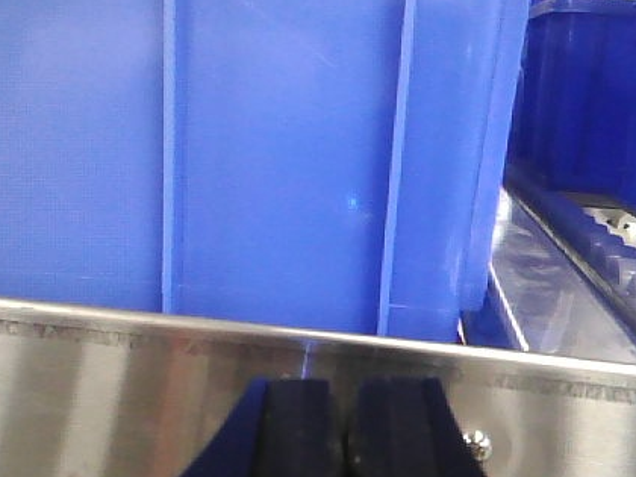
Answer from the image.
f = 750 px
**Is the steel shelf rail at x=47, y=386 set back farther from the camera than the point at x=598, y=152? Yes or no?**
no

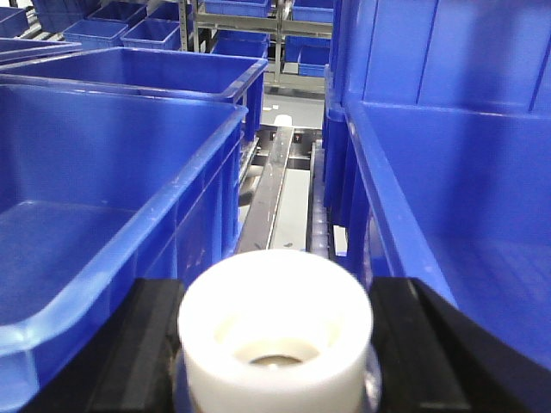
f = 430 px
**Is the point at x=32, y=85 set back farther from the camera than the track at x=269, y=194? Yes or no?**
no

